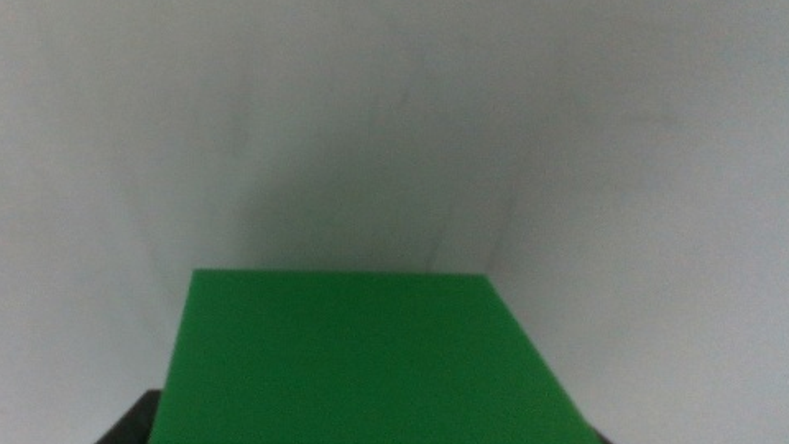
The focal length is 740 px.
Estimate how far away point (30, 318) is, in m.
0.136
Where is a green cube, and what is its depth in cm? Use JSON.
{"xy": [369, 423], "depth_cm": 9.1}
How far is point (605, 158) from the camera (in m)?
0.133
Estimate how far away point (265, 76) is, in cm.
12.4
